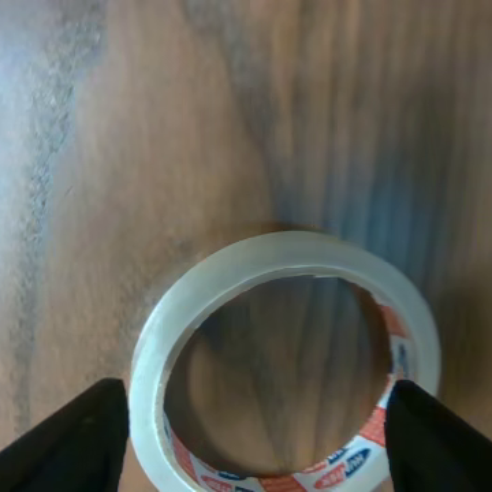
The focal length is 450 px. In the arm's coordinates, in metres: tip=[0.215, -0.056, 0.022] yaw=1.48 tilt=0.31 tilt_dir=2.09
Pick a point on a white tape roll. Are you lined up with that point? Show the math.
White tape roll: pixel (279, 254)
Going straight down, the gripper lands at: (218, 327)
Error right in the image ≈ 0.015 m
Error up in the image ≈ 0.025 m
Image right, in the arm's axes = (cos(yaw), sin(yaw)) = (cos(1.48), sin(1.48)) = (0.091, 0.996)
Image up, in the arm's axes = (-sin(yaw), cos(yaw)) = (-0.996, 0.091)
Move = error right × image right + error up × image up = 0.015 × (0.091, 0.996) + 0.025 × (-0.996, 0.091) = (-0.024, 0.017) m
Goal = tip + move = (0.215, -0.056) + (-0.024, 0.017) = (0.191, -0.039) m
Distance to move = √((-0.024)² + 0.017²) = 0.029 m
Lined up (within 0.02 m)? 0.029 ≥ 0.02, so no
